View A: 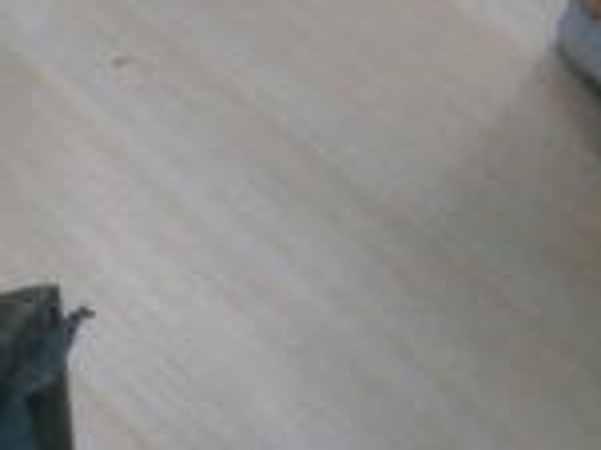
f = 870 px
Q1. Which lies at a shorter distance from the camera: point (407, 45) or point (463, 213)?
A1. point (463, 213)

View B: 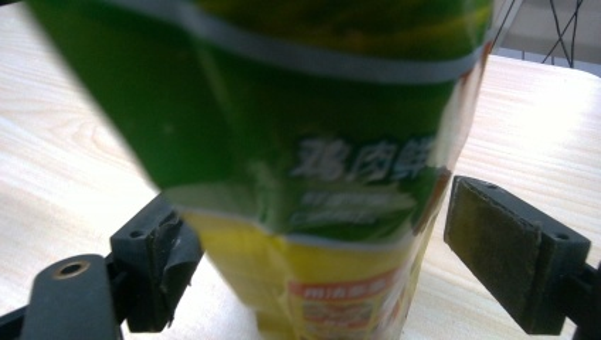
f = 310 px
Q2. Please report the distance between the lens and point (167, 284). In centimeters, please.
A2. about 6.7cm

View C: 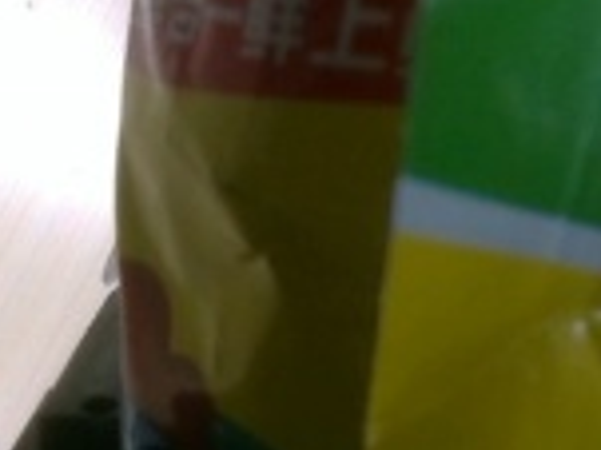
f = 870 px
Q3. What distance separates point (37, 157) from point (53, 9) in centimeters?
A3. about 8.4cm

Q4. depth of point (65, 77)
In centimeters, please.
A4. about 39.1cm

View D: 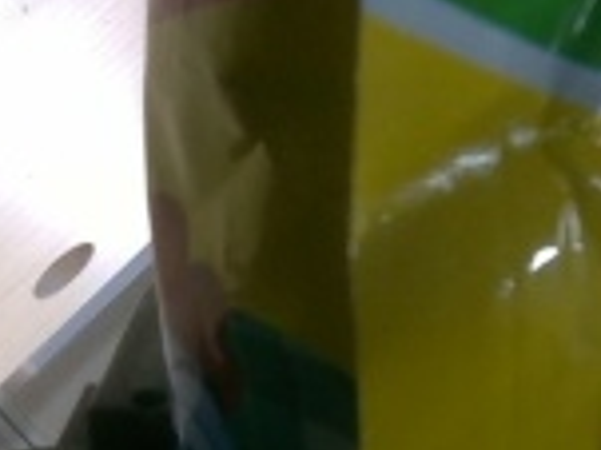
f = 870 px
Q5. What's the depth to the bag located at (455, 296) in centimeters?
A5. about 6.3cm

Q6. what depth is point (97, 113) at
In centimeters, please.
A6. about 48.8cm

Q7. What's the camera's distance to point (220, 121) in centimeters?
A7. about 6.6cm

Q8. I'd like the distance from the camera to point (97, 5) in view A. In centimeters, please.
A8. about 19.1cm

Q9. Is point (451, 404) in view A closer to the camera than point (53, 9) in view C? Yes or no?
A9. yes

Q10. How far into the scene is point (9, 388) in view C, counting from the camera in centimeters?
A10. about 55.3cm

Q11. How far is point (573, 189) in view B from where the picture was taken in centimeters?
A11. about 21.4cm

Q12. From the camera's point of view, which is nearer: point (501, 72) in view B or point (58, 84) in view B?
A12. point (58, 84) in view B

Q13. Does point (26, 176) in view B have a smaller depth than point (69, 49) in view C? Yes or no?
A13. yes

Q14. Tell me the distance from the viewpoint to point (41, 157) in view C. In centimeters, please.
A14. about 41.3cm

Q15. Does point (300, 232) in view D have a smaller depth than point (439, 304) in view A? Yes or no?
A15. yes

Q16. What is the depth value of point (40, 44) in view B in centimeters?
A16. about 37.3cm

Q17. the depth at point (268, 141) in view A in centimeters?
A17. about 17.2cm

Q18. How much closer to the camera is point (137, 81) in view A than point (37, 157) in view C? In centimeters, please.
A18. 23.1cm

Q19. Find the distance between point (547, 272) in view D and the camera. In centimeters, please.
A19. about 6.5cm

